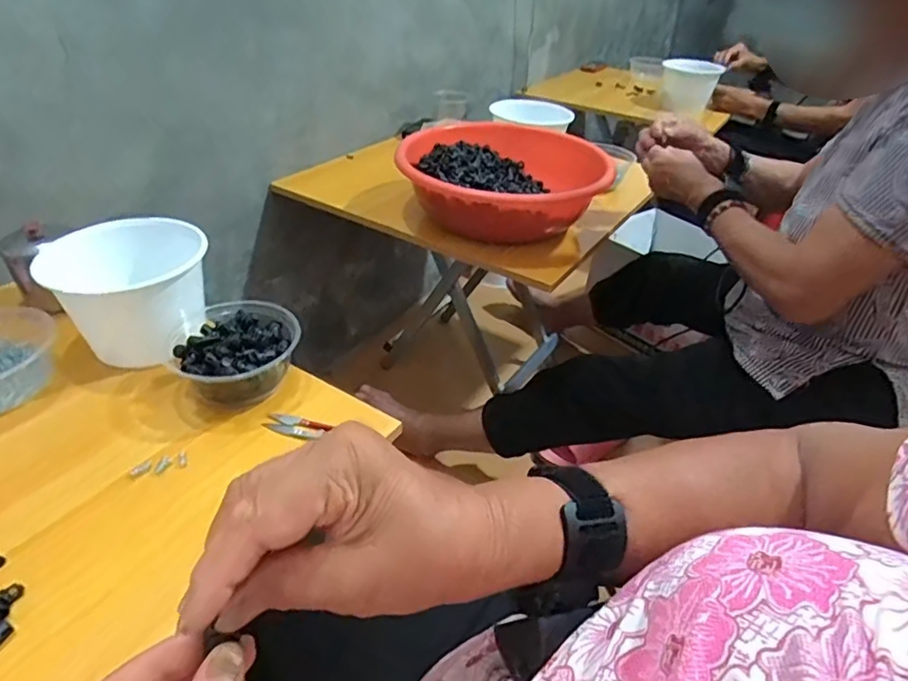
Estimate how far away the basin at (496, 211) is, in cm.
97.2
